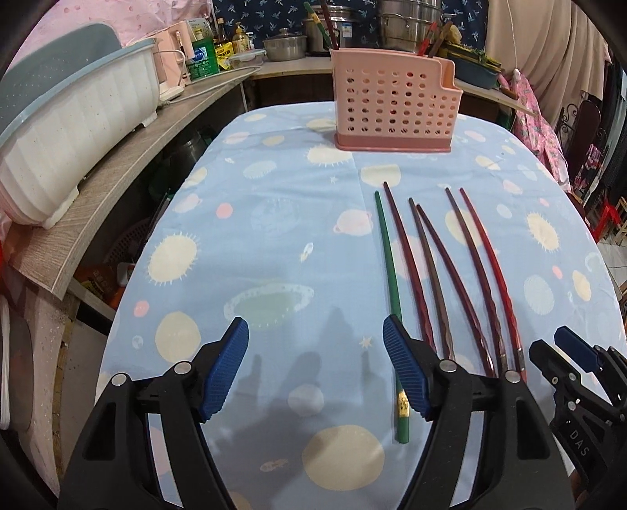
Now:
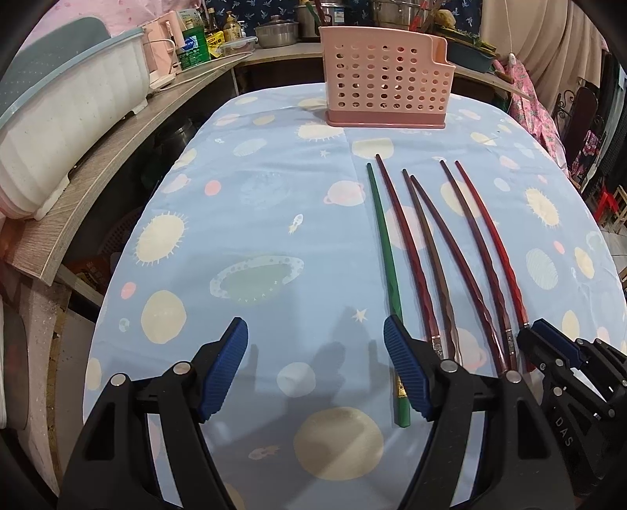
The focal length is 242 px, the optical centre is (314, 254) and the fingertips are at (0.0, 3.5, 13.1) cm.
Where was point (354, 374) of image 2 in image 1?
[359, 395]
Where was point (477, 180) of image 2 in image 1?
[480, 207]
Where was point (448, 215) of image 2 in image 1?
[451, 244]
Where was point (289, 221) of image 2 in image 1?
[300, 250]
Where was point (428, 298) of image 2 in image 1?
[429, 326]
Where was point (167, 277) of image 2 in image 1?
[180, 299]
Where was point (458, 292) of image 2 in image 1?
[457, 320]
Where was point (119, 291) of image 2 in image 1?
[132, 309]
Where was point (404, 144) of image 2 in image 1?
[411, 170]
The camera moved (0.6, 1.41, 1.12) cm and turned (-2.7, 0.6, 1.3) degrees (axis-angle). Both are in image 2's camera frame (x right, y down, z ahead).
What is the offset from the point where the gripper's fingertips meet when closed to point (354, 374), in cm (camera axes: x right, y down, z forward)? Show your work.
Same point in image 1: (359, 395)
Lens distortion: too large to triangulate
Depth by eye: about 13.6 cm
Right of the camera: about 2.5 cm
Down from the camera: about 7.5 cm
From the fingertips = (right, down, depth) - fingertips = (2.5, 7.5, 13.6) - (0.0, 3.5, 13.1) = (2.5, 4.0, 0.5) cm
Between the fingers? no
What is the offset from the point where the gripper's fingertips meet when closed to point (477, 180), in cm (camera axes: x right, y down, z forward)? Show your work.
Same point in image 1: (480, 207)
Lens distortion: too large to triangulate
Depth by eye: about 22.4 cm
Right of the camera: about 19.0 cm
Down from the camera: about -8.5 cm
From the fingertips = (right, down, depth) - fingertips = (19.0, -8.5, 22.4) - (0.0, 3.5, 13.1) = (19.0, -12.0, 9.3) cm
Between the fingers? no
